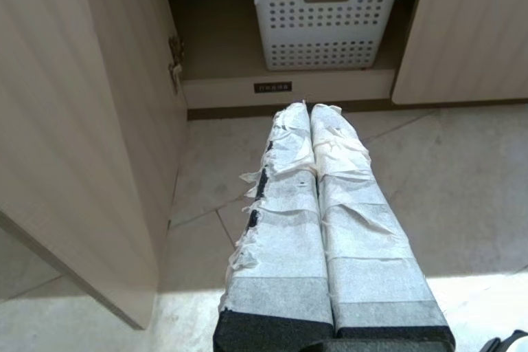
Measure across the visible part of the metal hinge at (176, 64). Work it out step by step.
Real size ≈ 10.4 cm
Edges: (175, 93), (177, 36)
Size in pixels = √((177 − 175)² + (93 − 36)²) = 57 px
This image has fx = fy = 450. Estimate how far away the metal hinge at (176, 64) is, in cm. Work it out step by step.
Distance = focal length × real size ÷ size in pixels = 450 × 10.4 ÷ 57 = 82.1 cm
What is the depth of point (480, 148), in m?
0.866
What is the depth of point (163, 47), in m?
0.707
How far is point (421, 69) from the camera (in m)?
0.796
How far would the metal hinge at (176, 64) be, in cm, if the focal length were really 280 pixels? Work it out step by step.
Distance = focal length × real size ÷ size in pixels = 280 × 10.4 ÷ 57 = 51.1 cm
